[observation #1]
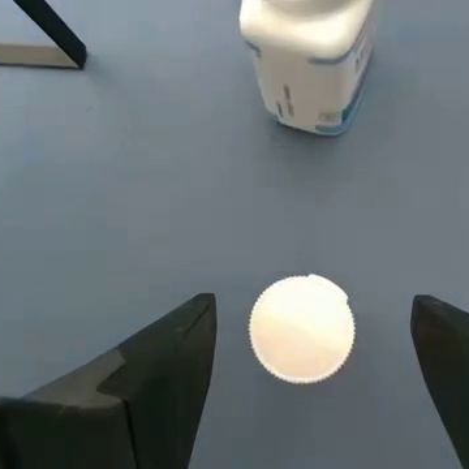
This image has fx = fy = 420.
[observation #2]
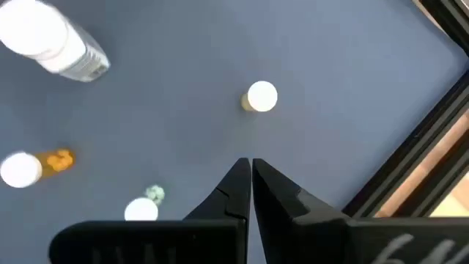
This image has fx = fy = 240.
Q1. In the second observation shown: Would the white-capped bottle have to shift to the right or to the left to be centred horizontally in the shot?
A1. right

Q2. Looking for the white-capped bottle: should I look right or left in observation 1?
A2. right

